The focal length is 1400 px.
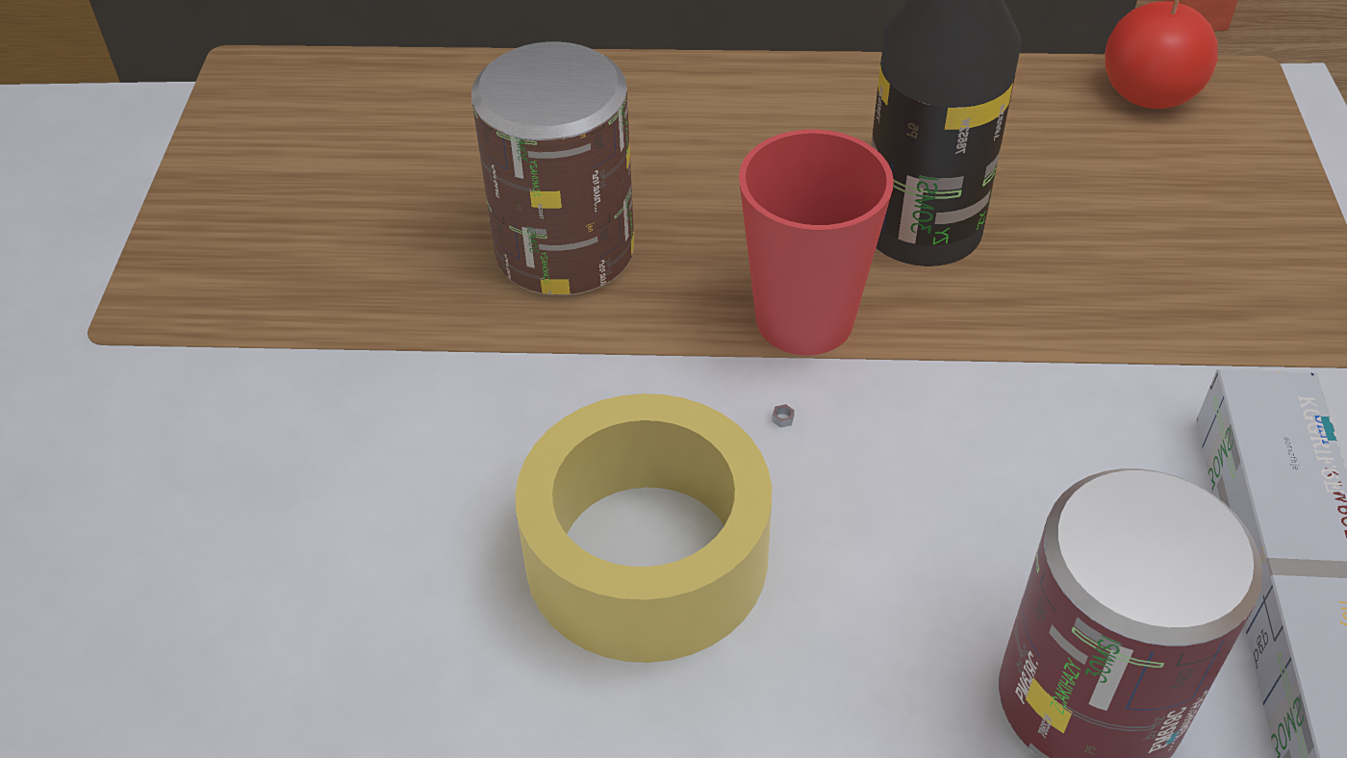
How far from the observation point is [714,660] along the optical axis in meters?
0.58

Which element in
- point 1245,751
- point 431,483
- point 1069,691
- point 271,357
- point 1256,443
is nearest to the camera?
point 1069,691

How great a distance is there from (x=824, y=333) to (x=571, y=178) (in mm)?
143

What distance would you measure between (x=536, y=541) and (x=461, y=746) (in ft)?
0.28

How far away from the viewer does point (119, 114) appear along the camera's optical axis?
0.83 metres

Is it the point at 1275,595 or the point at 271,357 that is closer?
the point at 1275,595

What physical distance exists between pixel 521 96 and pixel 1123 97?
0.38 meters

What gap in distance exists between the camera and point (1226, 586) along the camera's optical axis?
47.5cm

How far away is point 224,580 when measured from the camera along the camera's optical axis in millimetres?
614

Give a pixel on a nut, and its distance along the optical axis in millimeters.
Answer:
(784, 411), 671 millimeters

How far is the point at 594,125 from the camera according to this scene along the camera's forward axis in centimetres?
64.9

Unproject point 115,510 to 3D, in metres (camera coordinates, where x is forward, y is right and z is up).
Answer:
(0.641, -0.254, -0.060)

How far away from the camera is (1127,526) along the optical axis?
492 mm

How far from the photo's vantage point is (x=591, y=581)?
0.55m

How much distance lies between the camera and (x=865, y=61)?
0.86 metres

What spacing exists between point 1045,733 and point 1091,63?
469mm

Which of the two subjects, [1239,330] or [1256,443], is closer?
[1256,443]

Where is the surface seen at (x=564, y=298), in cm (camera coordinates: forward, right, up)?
(72.5, -5.6, 4.1)
